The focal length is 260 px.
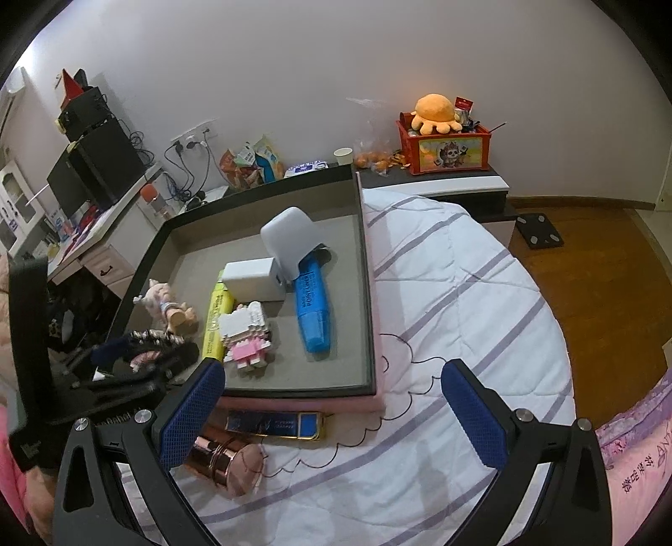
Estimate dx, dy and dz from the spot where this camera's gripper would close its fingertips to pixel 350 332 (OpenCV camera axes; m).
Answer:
(0.014, -0.001, 0.076)

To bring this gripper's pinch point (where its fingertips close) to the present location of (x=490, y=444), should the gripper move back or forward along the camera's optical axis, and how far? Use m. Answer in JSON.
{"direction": "back", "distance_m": 0.068}

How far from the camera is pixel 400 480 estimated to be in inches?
5.08

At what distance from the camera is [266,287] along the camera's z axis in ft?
0.726

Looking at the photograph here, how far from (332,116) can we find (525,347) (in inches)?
41.37

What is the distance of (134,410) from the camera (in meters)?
0.099

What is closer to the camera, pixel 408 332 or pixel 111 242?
pixel 408 332

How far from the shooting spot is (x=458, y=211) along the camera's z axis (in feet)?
0.859

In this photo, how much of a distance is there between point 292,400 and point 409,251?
0.560ft

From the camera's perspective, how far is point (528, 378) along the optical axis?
141 mm

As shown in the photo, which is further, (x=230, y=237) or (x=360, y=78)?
(x=360, y=78)

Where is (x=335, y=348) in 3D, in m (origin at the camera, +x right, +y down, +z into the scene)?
(0.003, 0.047, 0.200)

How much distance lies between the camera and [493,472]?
0.366 feet

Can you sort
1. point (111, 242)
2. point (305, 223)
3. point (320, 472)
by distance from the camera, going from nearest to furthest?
point (320, 472)
point (305, 223)
point (111, 242)

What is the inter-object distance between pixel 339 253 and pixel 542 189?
5.019 feet

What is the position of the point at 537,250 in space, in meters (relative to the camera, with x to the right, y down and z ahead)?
(1.023, -0.189, 0.976)

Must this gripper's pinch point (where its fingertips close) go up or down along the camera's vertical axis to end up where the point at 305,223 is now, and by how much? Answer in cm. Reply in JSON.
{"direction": "up", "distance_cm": 9.6}

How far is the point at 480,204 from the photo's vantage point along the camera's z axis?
80.3 cm

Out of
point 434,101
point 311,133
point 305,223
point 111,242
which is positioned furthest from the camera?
point 311,133

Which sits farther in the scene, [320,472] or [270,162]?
[270,162]

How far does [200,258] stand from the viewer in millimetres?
323

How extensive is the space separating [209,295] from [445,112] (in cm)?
92.0

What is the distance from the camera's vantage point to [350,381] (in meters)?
0.180

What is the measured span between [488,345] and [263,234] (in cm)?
21.2

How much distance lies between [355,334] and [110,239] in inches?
41.84

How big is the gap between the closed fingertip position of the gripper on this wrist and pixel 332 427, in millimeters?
72

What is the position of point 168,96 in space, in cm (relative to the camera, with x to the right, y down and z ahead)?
(-72.4, -85.0, 73.7)
